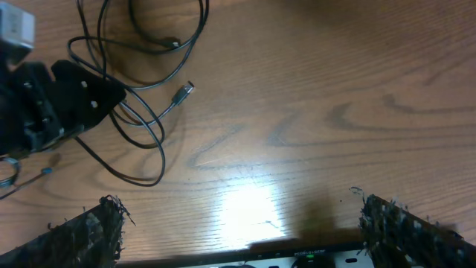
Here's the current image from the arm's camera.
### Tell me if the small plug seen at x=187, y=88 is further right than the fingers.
no

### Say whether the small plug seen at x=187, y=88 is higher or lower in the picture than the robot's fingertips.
The small plug seen at x=187, y=88 is higher in the picture.

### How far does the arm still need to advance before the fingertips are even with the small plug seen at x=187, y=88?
Depth-wise, along the approach, the small plug seen at x=187, y=88 lies in front of the fingers by 11.9 in.

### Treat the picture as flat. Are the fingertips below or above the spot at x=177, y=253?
In the picture, the fingertips are above the spot at x=177, y=253.

